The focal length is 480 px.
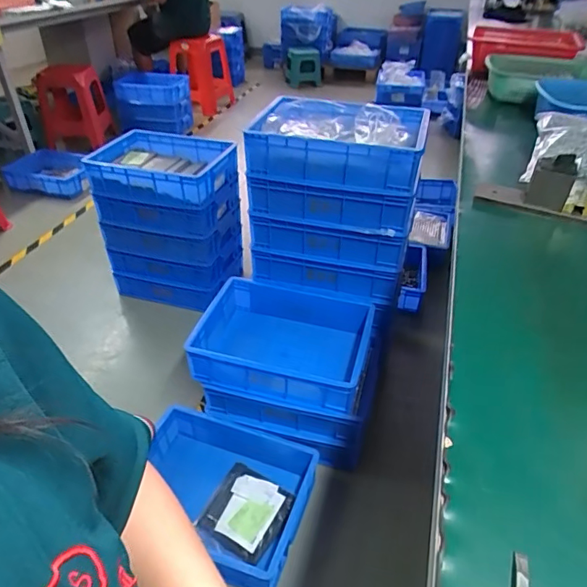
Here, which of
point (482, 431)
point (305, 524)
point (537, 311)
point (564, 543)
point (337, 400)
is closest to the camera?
point (564, 543)

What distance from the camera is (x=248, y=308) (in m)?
1.346

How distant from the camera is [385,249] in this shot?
1157mm

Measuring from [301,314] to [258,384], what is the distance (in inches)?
10.93

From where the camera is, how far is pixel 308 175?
44.78 inches

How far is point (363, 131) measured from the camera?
3.747 ft

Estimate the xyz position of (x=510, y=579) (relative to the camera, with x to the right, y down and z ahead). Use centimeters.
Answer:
(14.3, 18.8, 31.6)

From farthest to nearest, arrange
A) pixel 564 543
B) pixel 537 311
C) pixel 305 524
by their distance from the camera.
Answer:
pixel 305 524, pixel 537 311, pixel 564 543

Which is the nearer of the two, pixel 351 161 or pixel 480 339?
pixel 480 339

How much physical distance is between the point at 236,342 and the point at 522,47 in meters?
1.058

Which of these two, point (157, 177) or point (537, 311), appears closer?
point (537, 311)

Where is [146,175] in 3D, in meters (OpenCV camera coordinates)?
(-0.433, -0.349, 1.414)

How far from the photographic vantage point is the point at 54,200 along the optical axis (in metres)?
2.247

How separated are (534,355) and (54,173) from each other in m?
2.415

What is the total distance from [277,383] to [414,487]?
1.451 ft

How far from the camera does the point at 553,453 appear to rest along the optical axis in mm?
401

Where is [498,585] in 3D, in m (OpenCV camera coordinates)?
(0.134, 0.190, 0.312)

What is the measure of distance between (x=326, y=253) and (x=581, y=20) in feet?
3.219

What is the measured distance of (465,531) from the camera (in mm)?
340

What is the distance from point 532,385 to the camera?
0.469 m

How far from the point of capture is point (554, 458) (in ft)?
1.304

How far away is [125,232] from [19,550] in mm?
1511

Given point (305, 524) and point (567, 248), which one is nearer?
point (567, 248)
